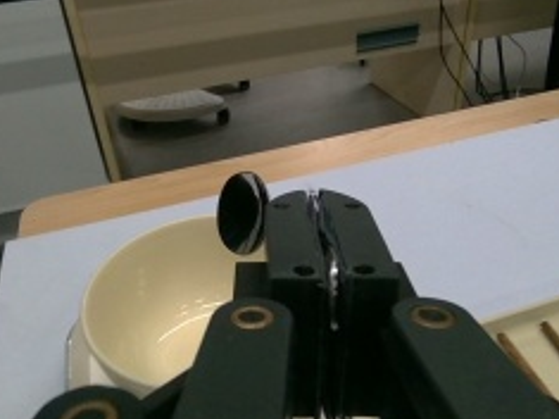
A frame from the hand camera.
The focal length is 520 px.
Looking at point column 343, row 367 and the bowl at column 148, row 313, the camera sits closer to point column 343, row 367.
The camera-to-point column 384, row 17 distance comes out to 5.0 ft.
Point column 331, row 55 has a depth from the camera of 5.0 ft.
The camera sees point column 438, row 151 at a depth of 1.6 ft.
